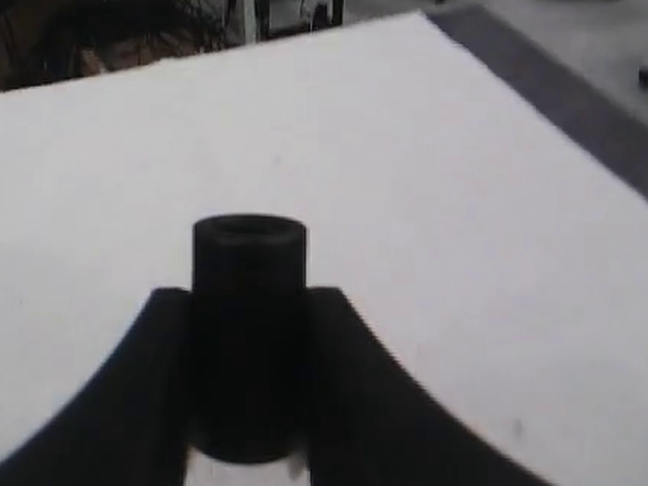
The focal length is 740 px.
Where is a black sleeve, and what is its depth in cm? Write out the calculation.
Location: (249, 312)
Edge pixels: (249, 214), (249, 464)
Size in pixels = 464 - 214 = 250 px
True size ~ 3.6 cm
Depth = focal length * true size / size in pixels = 740 * 3.6 / 250 = 10.7 cm
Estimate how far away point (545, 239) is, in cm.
52.6
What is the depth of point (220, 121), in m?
0.67
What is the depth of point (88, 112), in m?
0.70
